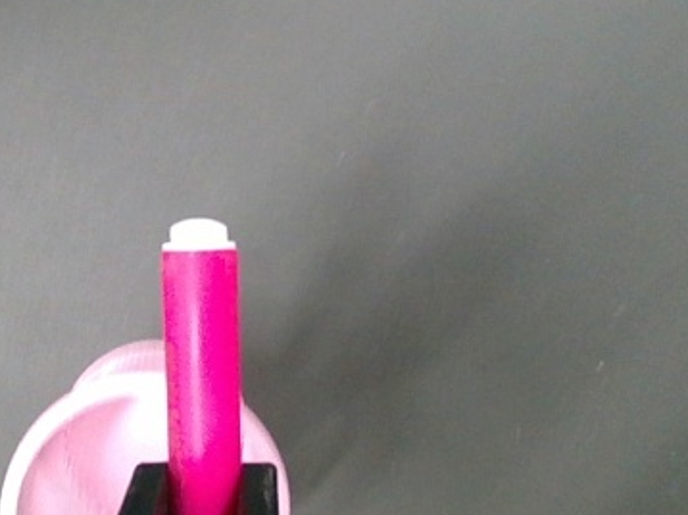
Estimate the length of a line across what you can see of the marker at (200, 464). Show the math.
Real size ~ 1.5 cm
Edge pixels: (169, 465), (242, 464)
Size in the image = sqrt((242 - 169)**2 + (465 - 464)**2) = 73 px
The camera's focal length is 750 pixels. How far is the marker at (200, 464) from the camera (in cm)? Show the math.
Depth = focal length * real size / size in the image = 750 * 1.5 / 73 = 15.4 cm
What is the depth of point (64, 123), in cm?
31.9
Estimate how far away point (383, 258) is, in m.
0.34
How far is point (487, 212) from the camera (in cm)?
34.0
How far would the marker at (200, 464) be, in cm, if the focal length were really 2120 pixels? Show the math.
Depth = focal length * real size / size in the image = 2120 * 1.5 / 73 = 43.6 cm
